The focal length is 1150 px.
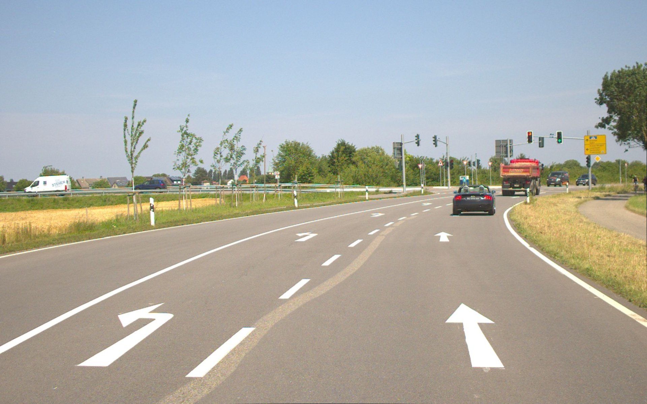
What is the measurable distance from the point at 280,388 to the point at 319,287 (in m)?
7.63

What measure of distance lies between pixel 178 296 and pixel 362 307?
2.66 m

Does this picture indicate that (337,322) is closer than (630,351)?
No

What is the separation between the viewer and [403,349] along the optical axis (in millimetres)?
10100

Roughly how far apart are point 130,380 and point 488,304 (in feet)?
20.6

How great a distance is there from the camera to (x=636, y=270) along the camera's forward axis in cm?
1746

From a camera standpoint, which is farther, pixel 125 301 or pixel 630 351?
pixel 125 301

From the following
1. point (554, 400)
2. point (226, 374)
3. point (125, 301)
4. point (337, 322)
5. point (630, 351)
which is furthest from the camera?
point (125, 301)

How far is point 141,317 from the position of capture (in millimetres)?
12490

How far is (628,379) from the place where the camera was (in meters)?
8.76

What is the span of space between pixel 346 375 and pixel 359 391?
64cm

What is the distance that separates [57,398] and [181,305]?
587cm

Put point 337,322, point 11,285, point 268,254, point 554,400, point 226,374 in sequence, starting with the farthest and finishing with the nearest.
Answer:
point 268,254
point 11,285
point 337,322
point 226,374
point 554,400

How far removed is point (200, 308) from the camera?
13.3 metres

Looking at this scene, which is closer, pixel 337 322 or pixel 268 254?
pixel 337 322

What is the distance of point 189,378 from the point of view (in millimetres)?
8542

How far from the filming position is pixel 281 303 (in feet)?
45.5

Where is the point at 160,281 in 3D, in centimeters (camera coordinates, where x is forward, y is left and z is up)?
(1675, 233, -120)

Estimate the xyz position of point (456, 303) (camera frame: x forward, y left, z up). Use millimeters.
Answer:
(13884, -1620, -1268)

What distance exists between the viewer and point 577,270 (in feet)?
62.3

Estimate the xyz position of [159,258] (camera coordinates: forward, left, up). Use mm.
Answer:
(21740, 3045, -1130)

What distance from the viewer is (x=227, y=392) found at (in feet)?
26.5

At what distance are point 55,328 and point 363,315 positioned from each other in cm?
330
